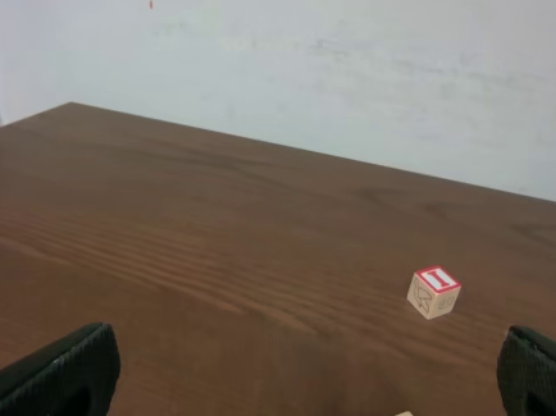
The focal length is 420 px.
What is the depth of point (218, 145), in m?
0.629
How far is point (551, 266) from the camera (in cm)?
43.8
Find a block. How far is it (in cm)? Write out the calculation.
Position in the image: (434, 288)
Edges: (414, 276), (451, 307)
Apparent size = √((451 - 414)² + (307 - 276)²) = 48 px
Actual size ≈ 4.1 cm
Depth = focal length × actual size / apparent size = 420 × 4.1 / 48 = 35.9 cm
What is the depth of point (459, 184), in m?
0.590
